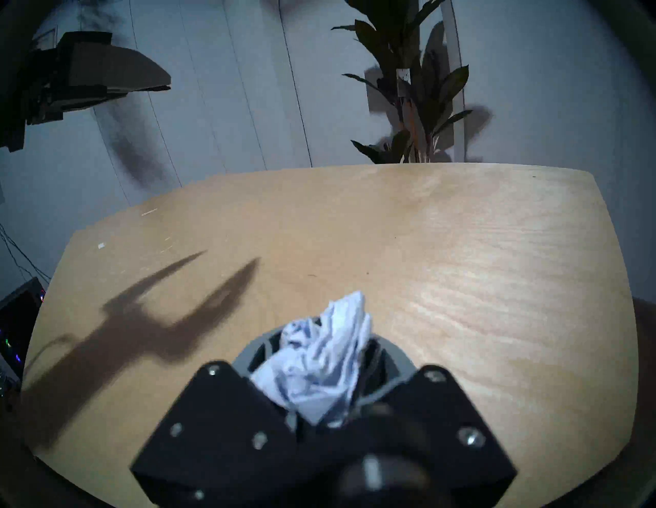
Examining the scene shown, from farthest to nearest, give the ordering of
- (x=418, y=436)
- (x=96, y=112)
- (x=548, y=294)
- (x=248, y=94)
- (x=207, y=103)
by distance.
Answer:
1. (x=248, y=94)
2. (x=207, y=103)
3. (x=96, y=112)
4. (x=548, y=294)
5. (x=418, y=436)

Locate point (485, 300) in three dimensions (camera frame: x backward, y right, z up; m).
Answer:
(-0.126, 0.086, -0.025)

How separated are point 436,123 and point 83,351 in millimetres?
1439

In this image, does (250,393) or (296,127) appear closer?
(250,393)

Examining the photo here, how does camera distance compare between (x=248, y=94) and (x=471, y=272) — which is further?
(x=248, y=94)

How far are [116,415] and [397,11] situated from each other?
1430 mm

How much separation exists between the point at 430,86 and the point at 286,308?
134.5cm

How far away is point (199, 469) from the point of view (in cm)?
4.8

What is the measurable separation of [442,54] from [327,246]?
1.36 meters

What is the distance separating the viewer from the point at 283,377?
0.07m

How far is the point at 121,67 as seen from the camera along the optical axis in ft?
0.37

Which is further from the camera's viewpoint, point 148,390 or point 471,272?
point 471,272

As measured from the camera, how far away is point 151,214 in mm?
573

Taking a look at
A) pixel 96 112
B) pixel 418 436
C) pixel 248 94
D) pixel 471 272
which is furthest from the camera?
pixel 248 94

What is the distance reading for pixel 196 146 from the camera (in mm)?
1879

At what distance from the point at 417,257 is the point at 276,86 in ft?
7.09

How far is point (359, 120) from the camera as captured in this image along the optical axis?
171.7cm

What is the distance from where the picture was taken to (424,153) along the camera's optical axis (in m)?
1.31

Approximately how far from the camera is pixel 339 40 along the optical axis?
4.937ft

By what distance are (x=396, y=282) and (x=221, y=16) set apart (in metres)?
2.70

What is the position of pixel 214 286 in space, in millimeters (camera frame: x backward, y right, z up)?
(-199, -89, -27)

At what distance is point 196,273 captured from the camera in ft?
0.75

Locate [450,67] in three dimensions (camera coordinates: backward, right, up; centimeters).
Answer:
(-105.2, 61.1, 90.1)
